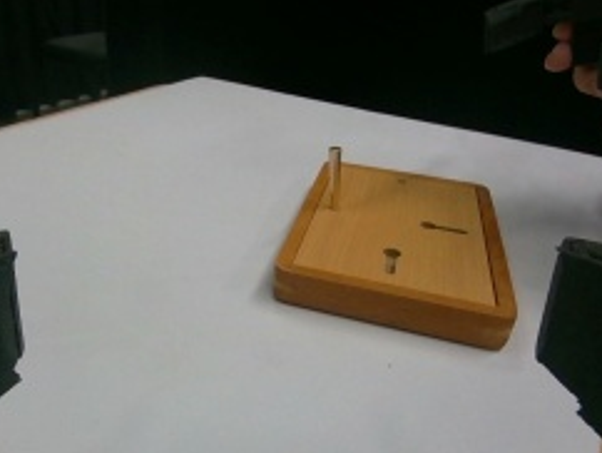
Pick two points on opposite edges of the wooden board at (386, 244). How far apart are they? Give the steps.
True size ~ 11.7 cm
Endpoints: (295, 224), (509, 272)
Apparent size = sqrt((509 - 295)**2 + (272 - 224)**2) = 219 px
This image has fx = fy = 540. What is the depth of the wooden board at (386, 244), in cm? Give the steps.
Depth = focal length * true size / apparent size = 540 * 11.7 / 219 = 28.8 cm
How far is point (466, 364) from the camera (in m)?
0.249
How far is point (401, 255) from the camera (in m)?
0.296
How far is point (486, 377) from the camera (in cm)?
24.3
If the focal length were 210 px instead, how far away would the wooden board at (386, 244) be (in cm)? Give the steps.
Depth = focal length * true size / apparent size = 210 * 11.7 / 219 = 11.2 cm
